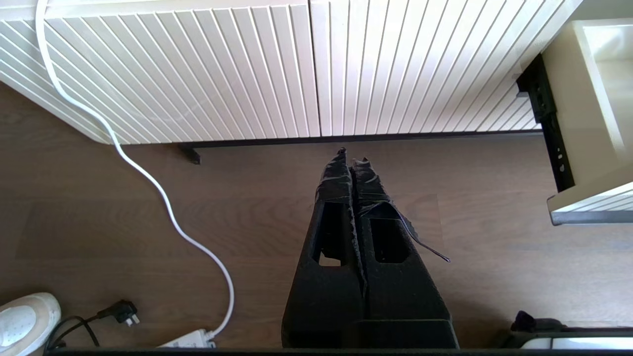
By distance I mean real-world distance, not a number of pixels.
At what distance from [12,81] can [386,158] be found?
65.5 cm

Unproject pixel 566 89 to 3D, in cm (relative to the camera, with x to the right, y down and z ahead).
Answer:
(31.4, -11.8, 40.3)

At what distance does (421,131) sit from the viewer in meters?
0.60

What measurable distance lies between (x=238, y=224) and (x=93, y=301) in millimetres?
342

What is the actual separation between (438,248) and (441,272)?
4.9 centimetres

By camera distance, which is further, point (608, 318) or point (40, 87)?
point (608, 318)

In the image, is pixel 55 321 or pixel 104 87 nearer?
pixel 104 87

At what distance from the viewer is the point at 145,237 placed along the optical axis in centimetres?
70.8

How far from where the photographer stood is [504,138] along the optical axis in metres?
0.75

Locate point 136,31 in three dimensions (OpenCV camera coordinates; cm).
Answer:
(-19.4, -16.1, 34.1)

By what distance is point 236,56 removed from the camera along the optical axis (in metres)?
0.39

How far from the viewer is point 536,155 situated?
733 millimetres

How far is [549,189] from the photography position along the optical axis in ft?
2.32

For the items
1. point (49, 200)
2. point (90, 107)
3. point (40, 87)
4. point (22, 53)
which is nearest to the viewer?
point (22, 53)

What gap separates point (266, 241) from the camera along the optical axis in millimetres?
692

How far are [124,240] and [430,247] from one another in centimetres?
66.6

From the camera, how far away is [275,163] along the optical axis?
2.470 feet

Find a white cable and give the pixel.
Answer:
(148,178)
